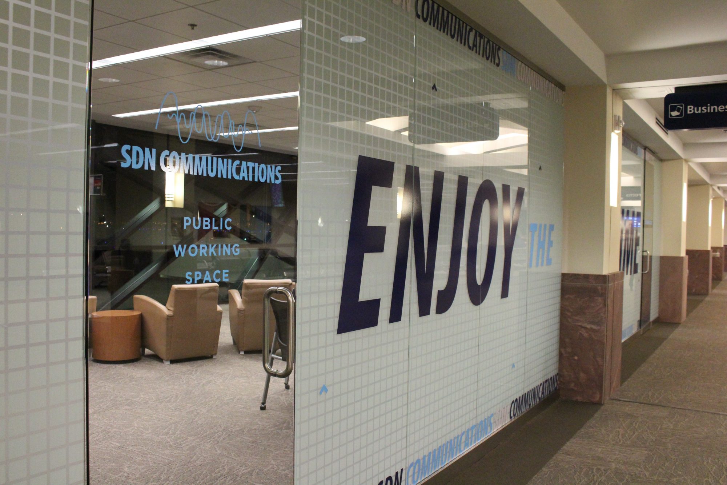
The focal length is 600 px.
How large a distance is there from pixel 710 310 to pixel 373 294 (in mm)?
12271

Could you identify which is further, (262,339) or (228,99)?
(262,339)

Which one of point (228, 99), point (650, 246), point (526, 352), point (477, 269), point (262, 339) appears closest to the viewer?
point (228, 99)

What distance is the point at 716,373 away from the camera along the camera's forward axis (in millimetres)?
6938

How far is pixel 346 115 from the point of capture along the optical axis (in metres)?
2.79

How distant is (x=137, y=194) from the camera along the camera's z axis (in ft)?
6.85

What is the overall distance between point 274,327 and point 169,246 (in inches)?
27.1

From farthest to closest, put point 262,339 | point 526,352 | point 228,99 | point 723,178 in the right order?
1. point 723,178
2. point 526,352
3. point 262,339
4. point 228,99

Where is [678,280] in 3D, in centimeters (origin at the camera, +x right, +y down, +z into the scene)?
(577, 70, 1105)

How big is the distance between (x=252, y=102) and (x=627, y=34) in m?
3.87

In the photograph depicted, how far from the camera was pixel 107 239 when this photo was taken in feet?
6.68

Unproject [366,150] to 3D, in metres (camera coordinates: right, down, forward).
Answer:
(0.01, -0.45, 2.94)

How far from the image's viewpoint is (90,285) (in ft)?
6.07

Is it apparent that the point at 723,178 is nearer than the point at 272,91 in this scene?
No

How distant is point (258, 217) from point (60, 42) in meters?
1.03

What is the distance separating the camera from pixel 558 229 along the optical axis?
18.7 feet

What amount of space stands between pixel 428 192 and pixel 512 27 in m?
1.45

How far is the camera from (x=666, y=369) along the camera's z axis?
23.4 ft

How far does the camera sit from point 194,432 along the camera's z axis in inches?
116

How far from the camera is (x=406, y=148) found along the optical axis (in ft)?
10.8

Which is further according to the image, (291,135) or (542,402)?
(542,402)

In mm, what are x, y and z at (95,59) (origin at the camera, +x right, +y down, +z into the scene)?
(-811, -553, 1830)

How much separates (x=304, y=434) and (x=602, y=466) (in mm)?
2479
